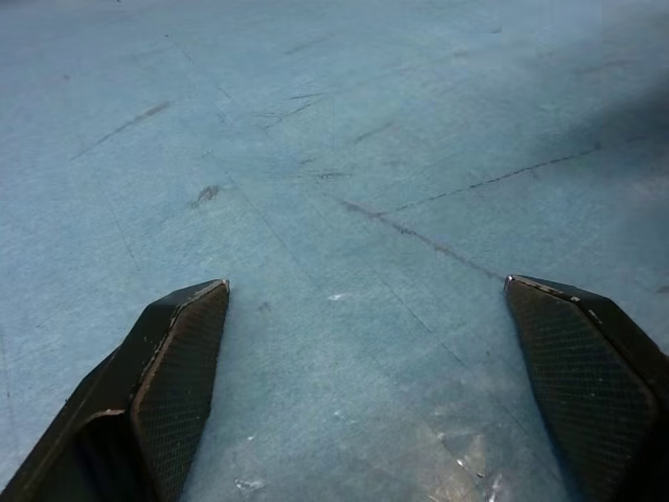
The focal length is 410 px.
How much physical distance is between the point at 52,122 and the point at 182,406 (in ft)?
0.534

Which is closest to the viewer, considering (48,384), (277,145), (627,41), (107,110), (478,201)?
(48,384)

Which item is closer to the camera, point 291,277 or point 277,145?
point 291,277

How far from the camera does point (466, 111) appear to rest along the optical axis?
0.567 feet

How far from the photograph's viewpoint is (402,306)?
0.355 feet

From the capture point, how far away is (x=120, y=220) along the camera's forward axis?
0.134 metres

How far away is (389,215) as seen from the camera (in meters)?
0.131

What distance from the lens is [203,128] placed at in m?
0.170

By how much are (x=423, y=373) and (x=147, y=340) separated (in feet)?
0.198

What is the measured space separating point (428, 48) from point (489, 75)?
0.041m

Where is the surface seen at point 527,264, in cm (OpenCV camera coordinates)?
(5.6, 0.3, 11.6)

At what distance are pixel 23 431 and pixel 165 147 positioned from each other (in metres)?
0.109

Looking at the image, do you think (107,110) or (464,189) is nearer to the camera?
(464,189)

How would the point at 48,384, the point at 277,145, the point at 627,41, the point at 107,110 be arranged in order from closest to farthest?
the point at 48,384 → the point at 277,145 → the point at 107,110 → the point at 627,41

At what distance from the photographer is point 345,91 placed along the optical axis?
188 mm

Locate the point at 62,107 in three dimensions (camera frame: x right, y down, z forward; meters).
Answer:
(-0.124, -0.067, 0.187)

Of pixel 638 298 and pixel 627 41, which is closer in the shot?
pixel 638 298

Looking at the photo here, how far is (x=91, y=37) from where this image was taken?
0.242m

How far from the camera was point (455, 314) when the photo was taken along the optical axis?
0.348ft

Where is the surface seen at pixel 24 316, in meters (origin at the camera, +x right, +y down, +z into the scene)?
(-0.084, 0.018, 0.110)

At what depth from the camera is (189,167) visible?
0.500 ft

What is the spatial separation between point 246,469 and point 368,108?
0.146m

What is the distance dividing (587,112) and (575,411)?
14.4 cm
